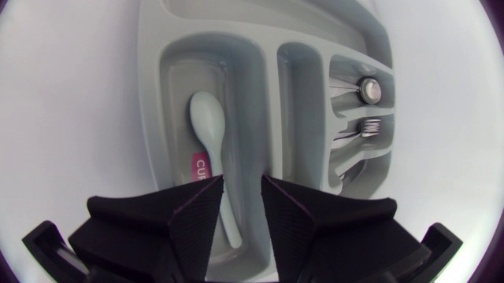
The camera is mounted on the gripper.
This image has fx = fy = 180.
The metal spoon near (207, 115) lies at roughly 117 mm from the camera.
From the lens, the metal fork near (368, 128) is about 251 mm away.
